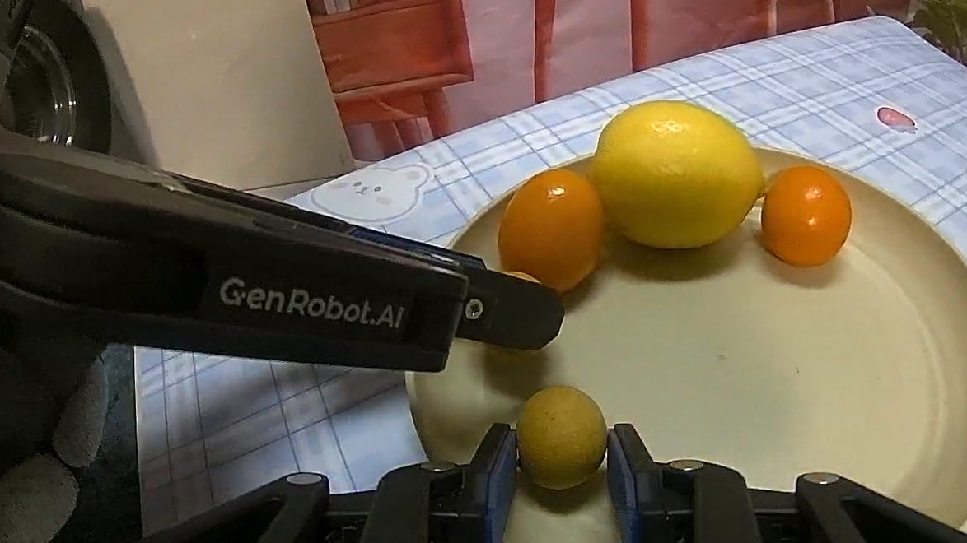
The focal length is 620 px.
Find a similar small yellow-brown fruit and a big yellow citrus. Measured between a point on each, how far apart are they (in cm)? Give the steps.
Similar small yellow-brown fruit: pixel (564, 437), depth ≈ 13.3 cm
Big yellow citrus: pixel (674, 174), depth ≈ 20.5 cm
Offset across the image ≈ 8.1 cm
Depth offset = 20.5 − 13.3 = 7.2 cm
Distance = √(offset across the image² + depth offset²) = √(8.1² + 7.2²) = 10.8 cm
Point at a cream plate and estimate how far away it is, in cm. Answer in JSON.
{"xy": [810, 404], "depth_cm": 18.3}
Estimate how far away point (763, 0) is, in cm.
76.0
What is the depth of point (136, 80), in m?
1.037
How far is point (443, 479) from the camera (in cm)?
9.7
